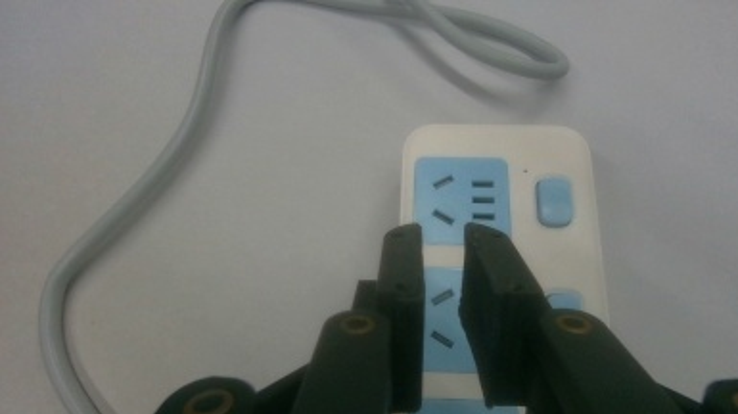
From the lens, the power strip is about 5.9in away.
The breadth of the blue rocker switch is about 0.5in.
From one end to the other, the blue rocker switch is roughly 0.7in.
